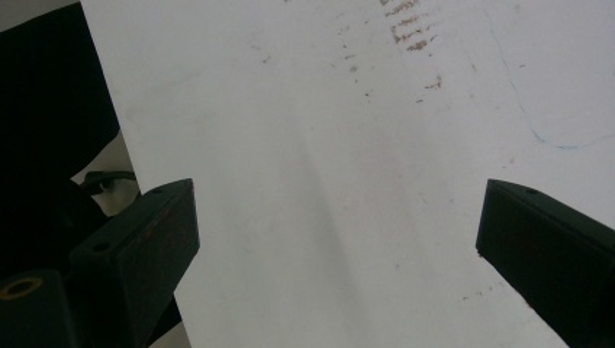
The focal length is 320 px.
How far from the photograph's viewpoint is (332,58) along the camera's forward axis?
0.812 ft

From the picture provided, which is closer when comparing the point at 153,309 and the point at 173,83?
the point at 153,309

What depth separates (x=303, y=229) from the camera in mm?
241

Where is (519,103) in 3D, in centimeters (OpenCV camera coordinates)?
(17.0, -5.6, 25.0)

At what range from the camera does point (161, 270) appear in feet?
0.240

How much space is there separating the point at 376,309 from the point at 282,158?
0.136m

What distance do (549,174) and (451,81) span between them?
106mm

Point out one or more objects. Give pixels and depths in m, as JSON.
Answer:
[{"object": "sheet", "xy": [327, 145], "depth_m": 0.244}]

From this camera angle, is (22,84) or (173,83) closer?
(173,83)

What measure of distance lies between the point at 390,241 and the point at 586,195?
161 millimetres

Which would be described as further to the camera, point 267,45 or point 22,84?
point 22,84

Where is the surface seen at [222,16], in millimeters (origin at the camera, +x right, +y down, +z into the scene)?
(-66, -124, 247)

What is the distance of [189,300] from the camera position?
0.778ft

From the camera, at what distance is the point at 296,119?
9.63 inches

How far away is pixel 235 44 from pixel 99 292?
8.92 inches

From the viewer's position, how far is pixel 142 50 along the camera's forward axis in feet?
0.801

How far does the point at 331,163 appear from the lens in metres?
0.244

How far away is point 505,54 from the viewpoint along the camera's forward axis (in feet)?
0.825
